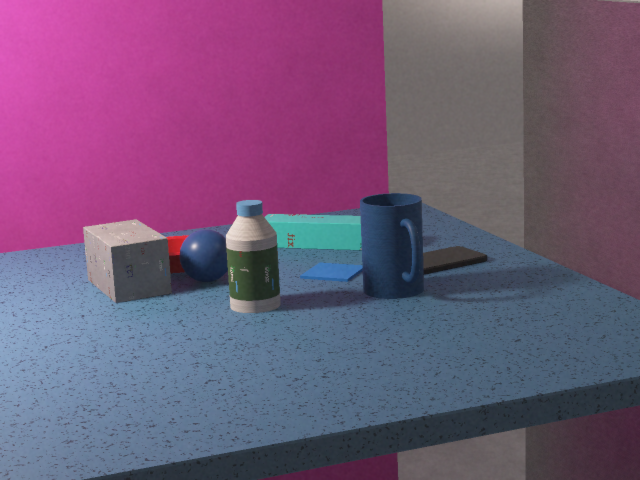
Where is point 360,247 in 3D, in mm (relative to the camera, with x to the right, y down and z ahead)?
(55, 10, 1700)

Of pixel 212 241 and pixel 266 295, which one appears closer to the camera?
pixel 266 295

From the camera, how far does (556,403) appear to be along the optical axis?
116.4 centimetres

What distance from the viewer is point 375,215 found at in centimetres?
145.6

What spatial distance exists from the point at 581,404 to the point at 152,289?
58.0 cm

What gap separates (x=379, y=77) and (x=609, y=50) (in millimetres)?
440

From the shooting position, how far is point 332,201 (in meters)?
2.103

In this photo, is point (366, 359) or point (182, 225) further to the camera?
point (182, 225)

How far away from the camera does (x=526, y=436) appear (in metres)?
2.167

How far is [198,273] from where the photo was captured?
1.556 metres

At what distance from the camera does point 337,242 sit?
1.708 m

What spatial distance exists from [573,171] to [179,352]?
82.5cm

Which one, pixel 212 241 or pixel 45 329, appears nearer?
pixel 45 329

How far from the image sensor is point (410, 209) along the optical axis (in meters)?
1.456

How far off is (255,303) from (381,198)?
207mm

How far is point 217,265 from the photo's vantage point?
61.16 inches

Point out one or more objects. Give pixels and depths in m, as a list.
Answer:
- mug [392,245]: 1.459 m
- box [127,260]: 1.505 m

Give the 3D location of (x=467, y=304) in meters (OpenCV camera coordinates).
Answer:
(0.170, 0.074, 1.440)
